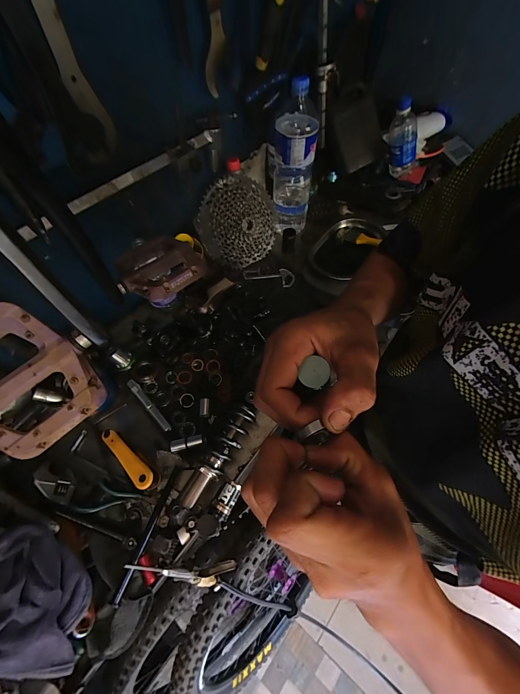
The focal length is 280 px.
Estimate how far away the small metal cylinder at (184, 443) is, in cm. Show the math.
Edge pixels: (169, 448), (203, 440)
Real span across the view ~ 6.0 cm
Span in the image = sqrt((203 - 169)**2 + (448 - 440)**2) = 35 px
Distance from the camera = focal length * real span / span in the image = 280 * 6.0 / 35 = 48.0 cm
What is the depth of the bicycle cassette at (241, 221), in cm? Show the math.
Edge pixels: (218, 179), (261, 260)
Real span across the view ~ 21.4 cm
Span in the image = sqrt((261 - 218)**2 + (260 - 179)**2) = 92 px
Distance from the camera = focal length * real span / span in the image = 280 * 21.4 / 92 = 65.1 cm
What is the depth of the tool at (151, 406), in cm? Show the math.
Edge pixels: (128, 380), (170, 431)
Real span across the view ~ 12.6 cm
Span in the image = sqrt((170 - 128)**2 + (431 - 380)**2) = 66 px
Distance from the camera = focal length * real span / span in the image = 280 * 12.6 / 66 = 53.5 cm
